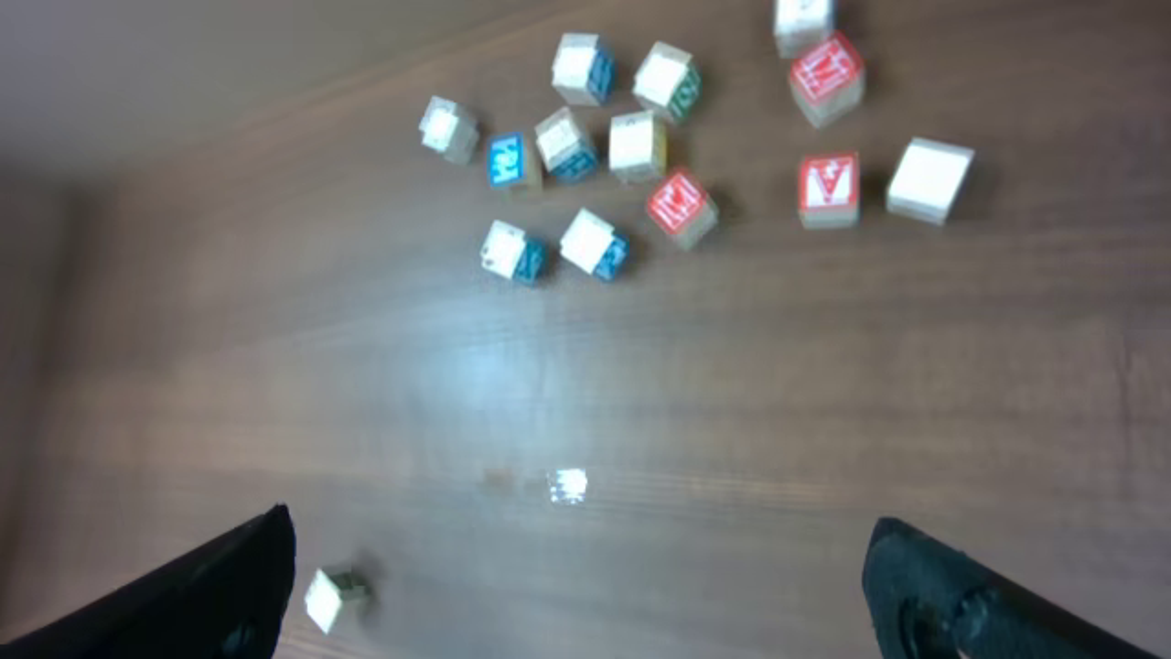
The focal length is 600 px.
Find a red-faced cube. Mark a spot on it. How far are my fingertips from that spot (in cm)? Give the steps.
Where the fingertips would meet: pixel (578, 545), depth ≈ 9.5 cm
Red-faced cube: pixel (681, 209), depth ≈ 37.0 cm
Ahead = object depth − fingertip depth = 37.0 − 9.5 = 27.5 cm
Right of the fingertips ≈ 6.3 cm
Down from the fingertips ≈ -10.8 cm
Distance = √(ahead² + right² + down²) = √(27.5² + 6.3² + (-10.8)²) = 30.2 cm
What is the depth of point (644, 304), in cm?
40.4
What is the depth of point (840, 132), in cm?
36.4
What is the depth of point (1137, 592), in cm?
27.2
